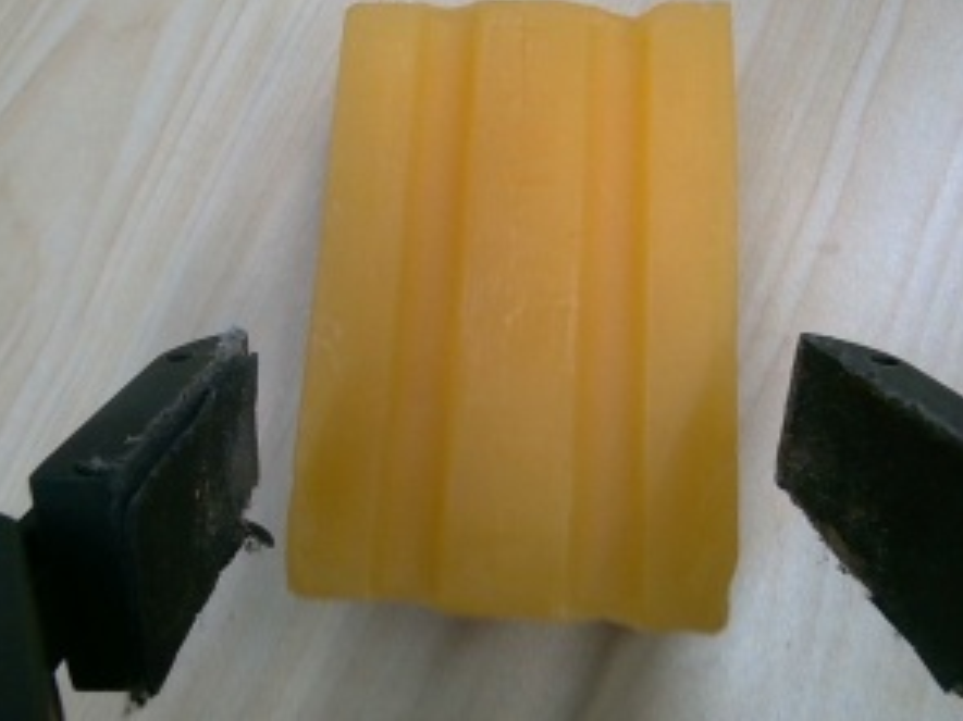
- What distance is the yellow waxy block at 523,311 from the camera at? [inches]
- Roughly 4.5 inches.
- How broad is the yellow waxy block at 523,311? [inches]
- Roughly 2.7 inches.
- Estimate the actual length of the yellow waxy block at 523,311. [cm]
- Roughly 10.3 centimeters.
